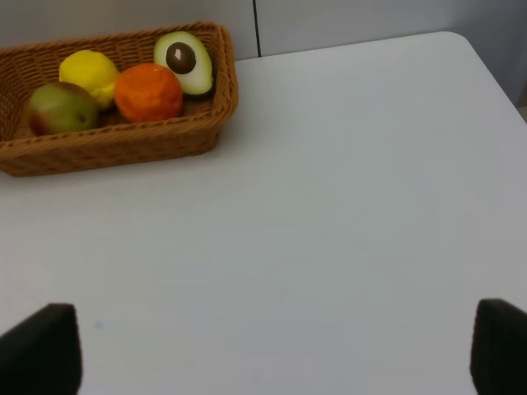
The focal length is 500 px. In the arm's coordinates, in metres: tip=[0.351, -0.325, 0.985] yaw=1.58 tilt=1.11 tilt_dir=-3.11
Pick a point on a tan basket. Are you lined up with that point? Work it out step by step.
Tan basket: at (115, 144)
Spot straight below the gripper: below the picture
Offset right in the picture ≈ -0.161 m
Offset up in the picture ≈ 0.313 m
Picture right, in the arm's axes = (cos(yaw), sin(yaw)) = (cos(1.58), sin(1.58)) = (-0.009, 1.000)
Picture up, in the arm's axes = (-sin(yaw), cos(yaw)) = (-1.000, -0.009)
Move = offset right × picture right + offset up × picture up = -0.161 × (-0.009, 1.000) + 0.313 × (-1.000, -0.009) = (-0.312, -0.164) m
Target = tip + move = (0.351, -0.325) + (-0.312, -0.164) = (0.039, -0.489) m
Distance to move = √((-0.312)² + (-0.164)²) = 0.352 m
Lined up (within 0.02 m)? 0.352 ≥ 0.02, so no
